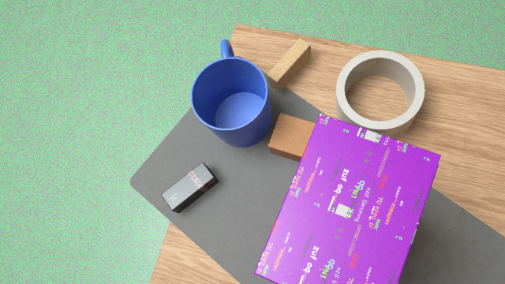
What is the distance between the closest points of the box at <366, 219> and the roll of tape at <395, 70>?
About 0.059 meters
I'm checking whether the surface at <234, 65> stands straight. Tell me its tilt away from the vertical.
About 3°
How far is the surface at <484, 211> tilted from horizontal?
About 0°
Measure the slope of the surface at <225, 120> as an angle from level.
About 0°
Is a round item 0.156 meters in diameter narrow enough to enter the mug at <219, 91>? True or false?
False
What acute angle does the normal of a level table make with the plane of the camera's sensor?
About 71°
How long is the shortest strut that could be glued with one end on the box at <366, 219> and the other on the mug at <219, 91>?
About 0.081 meters
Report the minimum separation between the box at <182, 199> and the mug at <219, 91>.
About 0.034 meters
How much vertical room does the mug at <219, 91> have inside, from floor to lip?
About 0.083 meters
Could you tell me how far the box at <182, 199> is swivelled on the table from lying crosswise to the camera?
About 37°
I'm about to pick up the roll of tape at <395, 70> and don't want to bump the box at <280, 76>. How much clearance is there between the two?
About 0.054 meters
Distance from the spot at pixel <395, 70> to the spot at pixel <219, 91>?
About 0.209 meters
